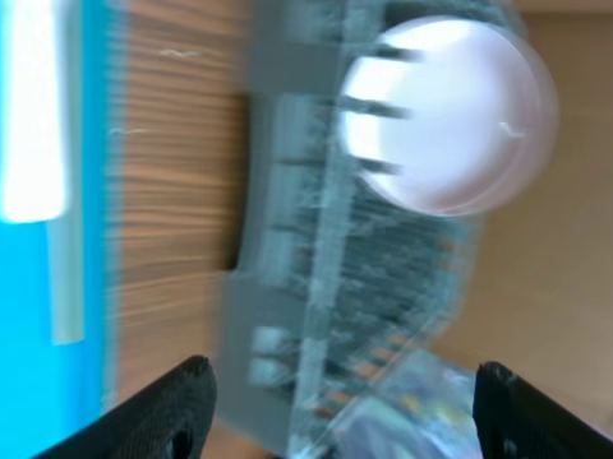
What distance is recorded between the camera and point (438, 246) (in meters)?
0.73

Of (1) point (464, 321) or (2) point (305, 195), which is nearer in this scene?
(2) point (305, 195)

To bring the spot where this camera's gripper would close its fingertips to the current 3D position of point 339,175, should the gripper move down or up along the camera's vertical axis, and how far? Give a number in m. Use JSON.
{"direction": "up", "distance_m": 0.073}

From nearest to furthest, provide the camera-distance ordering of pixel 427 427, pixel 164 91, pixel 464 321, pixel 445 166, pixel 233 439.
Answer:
pixel 164 91 < pixel 445 166 < pixel 233 439 < pixel 464 321 < pixel 427 427

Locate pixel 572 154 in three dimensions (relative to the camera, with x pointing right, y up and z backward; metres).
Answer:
(0.517, 0.145, -0.755)

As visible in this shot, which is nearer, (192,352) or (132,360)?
(132,360)

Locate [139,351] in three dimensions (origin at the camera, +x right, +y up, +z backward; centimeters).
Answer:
(-12.4, -9.2, -32.3)

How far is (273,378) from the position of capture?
0.35 metres

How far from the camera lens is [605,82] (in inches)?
28.22

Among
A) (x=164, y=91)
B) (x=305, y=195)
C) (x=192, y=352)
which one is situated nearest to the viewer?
(x=164, y=91)

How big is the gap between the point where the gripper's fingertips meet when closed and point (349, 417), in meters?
0.38

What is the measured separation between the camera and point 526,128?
369 mm

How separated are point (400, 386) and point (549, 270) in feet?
1.52

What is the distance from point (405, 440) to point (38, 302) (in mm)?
997

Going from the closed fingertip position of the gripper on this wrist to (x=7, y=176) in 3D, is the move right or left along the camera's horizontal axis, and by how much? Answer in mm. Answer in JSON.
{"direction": "left", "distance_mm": 156}

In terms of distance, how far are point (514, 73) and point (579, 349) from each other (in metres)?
0.66

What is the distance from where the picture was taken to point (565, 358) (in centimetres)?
78.4

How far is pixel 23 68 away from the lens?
8.36 inches

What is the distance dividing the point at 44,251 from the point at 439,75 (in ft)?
1.14

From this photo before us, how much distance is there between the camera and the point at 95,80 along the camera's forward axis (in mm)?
249

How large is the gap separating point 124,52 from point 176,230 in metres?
0.12

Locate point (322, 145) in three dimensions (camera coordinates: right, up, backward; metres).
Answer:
(0.012, 0.060, -0.298)

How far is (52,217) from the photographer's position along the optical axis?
243mm

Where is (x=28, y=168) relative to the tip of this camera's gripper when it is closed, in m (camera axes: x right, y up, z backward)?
(-0.149, 0.065, -0.130)

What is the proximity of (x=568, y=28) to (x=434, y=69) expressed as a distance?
57.6 centimetres

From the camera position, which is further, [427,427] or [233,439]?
[427,427]

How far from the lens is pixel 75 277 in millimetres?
265
